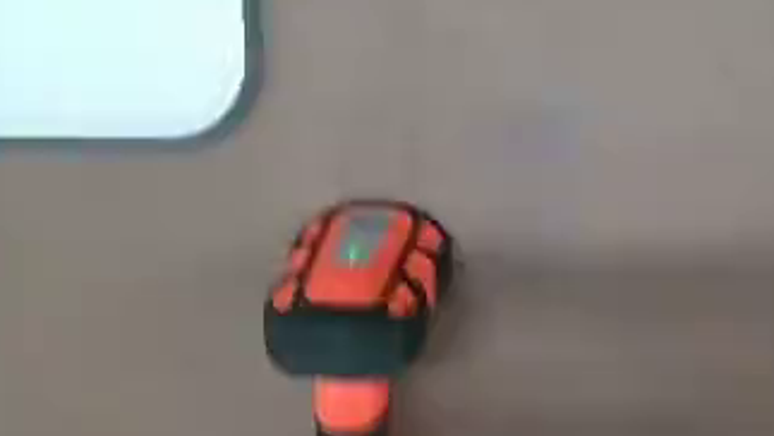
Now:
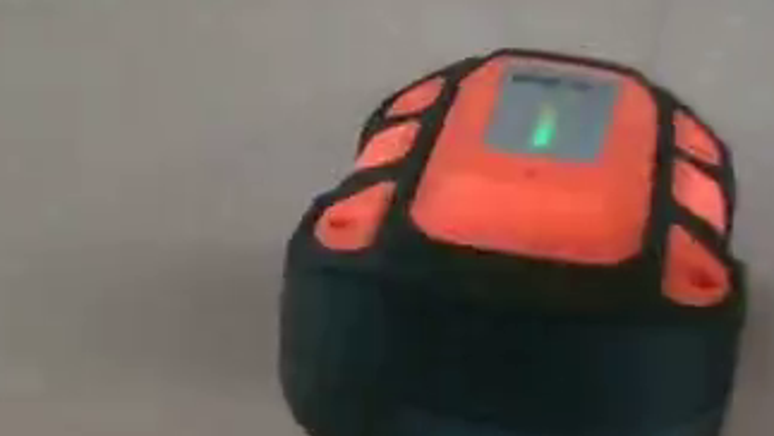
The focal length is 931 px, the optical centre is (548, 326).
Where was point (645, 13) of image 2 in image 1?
[410, 170]
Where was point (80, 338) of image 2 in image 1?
[183, 338]
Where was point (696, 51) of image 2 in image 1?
[435, 184]
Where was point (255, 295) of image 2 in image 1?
[258, 311]
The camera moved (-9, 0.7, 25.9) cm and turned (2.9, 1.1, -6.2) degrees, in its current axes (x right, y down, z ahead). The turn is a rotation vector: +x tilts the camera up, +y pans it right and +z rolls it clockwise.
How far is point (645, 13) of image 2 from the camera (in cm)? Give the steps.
Same point in image 1: (410, 170)
Lens distortion: small
Corrected for the turn = (410, 170) rotated by (-2.9, -1.1, 6.2) degrees = (408, 203)
Disparity in x = 408 − 645 = -237 px
Pixels from centre = 408 − 548 = -140 px
Depth = (focal length × move right − pixels from centre × move ahead) / disparity = (931 × (-9) − (-140) × 25.9) / (-237) = (-8379 − (-3626)) / (-237) = -4753 / (-237) = 20.1 cm
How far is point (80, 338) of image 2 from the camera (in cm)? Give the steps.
Same point in image 1: (183, 338)
Lens distortion: small
Corrected for the turn = (183, 338) rotated by (-2.9, -1.1, 6.2) degrees = (160, 345)
Disparity in x = 160 − 80 = 80 px
Pixels from centre = 160 − 548 = -388 px
Depth = (focal length × move right − pixels from centre × move ahead) / disparity = (931 × (-9) − (-388) × 25.9) / 80 = (-8379 − (-10049.2)) / 80 = 1670.2 / 80 = 20.9 cm
